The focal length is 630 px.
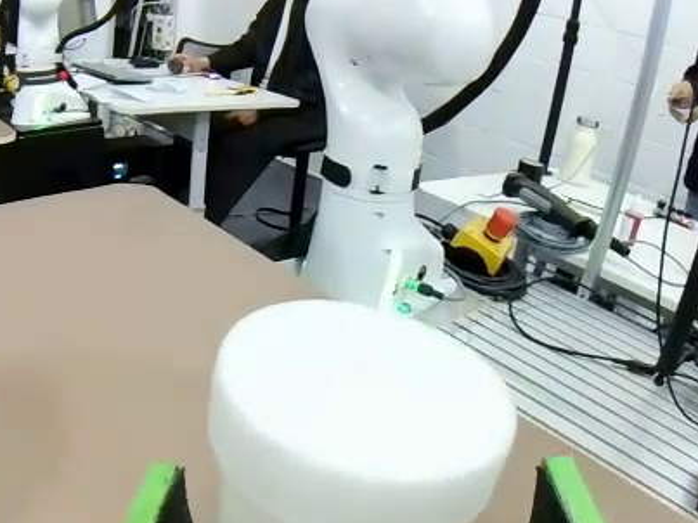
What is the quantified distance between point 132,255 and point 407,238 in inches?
13.12

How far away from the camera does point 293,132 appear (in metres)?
2.344

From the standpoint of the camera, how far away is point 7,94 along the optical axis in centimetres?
181.2

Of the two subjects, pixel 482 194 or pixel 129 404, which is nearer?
pixel 129 404

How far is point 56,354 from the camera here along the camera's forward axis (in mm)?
381

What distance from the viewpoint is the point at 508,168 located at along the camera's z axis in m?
2.767

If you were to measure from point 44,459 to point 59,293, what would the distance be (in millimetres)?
192

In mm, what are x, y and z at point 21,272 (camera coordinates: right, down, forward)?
(-275, 6, 479)

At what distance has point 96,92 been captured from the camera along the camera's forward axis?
5.799 feet

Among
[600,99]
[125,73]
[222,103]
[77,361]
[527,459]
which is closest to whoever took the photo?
[527,459]

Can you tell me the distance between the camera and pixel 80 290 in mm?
463

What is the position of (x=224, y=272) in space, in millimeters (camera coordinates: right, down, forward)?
(-106, 9, 524)

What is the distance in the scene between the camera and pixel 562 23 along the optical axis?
7.887ft

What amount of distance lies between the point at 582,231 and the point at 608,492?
0.723 meters

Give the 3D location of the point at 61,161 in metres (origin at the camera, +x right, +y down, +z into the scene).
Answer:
(-0.791, -0.282, 1.594)

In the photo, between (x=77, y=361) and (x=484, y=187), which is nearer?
(x=77, y=361)

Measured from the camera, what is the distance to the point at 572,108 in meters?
2.476

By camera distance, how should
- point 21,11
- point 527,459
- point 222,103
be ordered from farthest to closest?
1. point 222,103
2. point 21,11
3. point 527,459

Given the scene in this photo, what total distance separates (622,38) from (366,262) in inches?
81.60

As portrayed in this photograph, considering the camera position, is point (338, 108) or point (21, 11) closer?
point (338, 108)

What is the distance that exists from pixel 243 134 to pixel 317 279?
5.394 feet

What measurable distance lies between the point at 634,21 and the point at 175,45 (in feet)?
11.021

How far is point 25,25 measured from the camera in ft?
4.547
